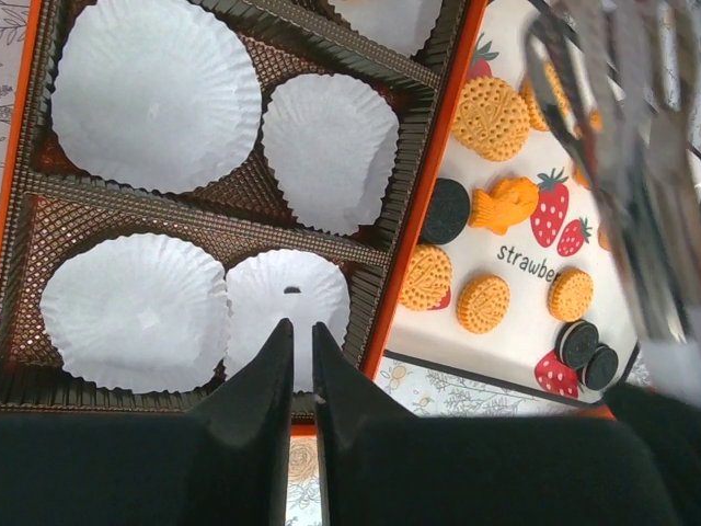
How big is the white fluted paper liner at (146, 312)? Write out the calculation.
Real span ≈ 9.6 cm
Edge pixels: (43, 315), (228, 310)
Span in pixels = √((228 - 43)² + (315 - 310)²) = 185 px
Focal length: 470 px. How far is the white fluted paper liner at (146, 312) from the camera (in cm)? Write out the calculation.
Distance from the camera = focal length · real span / span in pixels = 470 · 9.6 / 185 = 24.4 cm
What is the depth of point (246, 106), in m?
0.252
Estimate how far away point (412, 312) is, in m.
0.355
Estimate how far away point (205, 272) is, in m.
0.268
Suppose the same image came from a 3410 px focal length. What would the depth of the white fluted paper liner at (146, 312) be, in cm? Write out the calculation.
Distance from the camera = focal length · real span / span in pixels = 3410 · 9.6 / 185 = 177.0 cm
